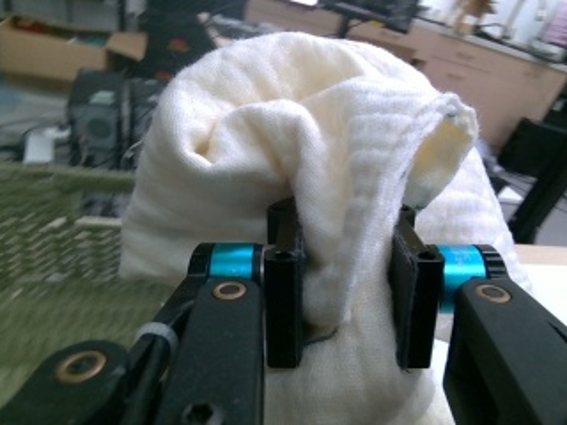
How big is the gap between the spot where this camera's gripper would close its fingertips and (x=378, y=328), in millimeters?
33

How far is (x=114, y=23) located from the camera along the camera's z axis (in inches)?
103.73

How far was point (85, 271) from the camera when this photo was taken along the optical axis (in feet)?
1.134

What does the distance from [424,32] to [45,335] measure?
2.870 meters

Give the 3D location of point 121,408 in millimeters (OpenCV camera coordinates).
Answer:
(-21, 26, 52)

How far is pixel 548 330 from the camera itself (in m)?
0.059

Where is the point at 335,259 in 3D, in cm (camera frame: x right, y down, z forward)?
(1.2, 1.1, 8.9)

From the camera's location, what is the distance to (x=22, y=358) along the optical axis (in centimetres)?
28.5

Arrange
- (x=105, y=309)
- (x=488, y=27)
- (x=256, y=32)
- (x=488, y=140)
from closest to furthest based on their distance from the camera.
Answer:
1. (x=105, y=309)
2. (x=256, y=32)
3. (x=488, y=27)
4. (x=488, y=140)

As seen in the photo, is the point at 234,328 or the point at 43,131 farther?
the point at 43,131

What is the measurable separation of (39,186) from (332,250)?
0.919 feet

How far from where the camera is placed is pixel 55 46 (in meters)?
2.057

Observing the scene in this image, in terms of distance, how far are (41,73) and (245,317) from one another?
2.539 m

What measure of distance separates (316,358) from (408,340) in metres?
0.021

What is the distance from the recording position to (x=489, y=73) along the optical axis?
281.5 centimetres

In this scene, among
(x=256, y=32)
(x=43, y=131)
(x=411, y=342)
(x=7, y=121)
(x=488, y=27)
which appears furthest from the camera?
(x=488, y=27)

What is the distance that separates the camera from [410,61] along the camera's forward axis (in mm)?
2664

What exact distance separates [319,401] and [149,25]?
2848 millimetres

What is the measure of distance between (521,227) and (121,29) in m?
2.675

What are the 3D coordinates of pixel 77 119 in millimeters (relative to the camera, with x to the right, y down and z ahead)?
(-727, -329, 1383)

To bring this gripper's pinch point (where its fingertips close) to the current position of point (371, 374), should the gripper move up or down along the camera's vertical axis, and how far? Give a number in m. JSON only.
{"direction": "down", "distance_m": 0.029}

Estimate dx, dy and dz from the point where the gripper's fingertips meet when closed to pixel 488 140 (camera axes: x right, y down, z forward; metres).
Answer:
(1.702, -0.609, 3.025)

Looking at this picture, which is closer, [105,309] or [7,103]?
[105,309]

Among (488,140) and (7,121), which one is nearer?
(7,121)

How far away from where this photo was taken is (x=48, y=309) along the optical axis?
32.2 cm

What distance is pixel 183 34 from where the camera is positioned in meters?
2.519

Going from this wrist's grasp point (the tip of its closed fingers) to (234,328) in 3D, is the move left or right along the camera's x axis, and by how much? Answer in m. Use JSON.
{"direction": "left", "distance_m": 0.022}
